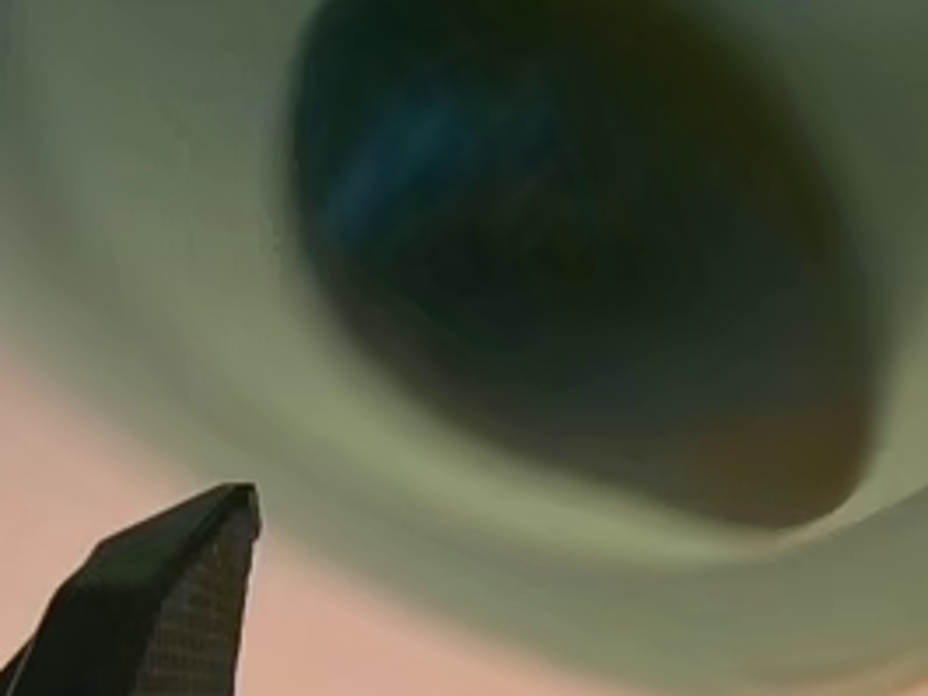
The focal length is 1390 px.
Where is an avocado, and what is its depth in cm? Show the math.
Position in the image: (572, 222)
Edge pixels: (293, 106), (867, 321)
Size in pixels = √((867 - 293)² + (321 - 106)²) = 613 px
Real size ≈ 9.4 cm
Depth = focal length · real size / size in pixels = 1390 · 9.4 / 613 = 21.3 cm
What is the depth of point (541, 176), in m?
0.206
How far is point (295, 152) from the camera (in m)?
0.203
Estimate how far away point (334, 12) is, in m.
0.195
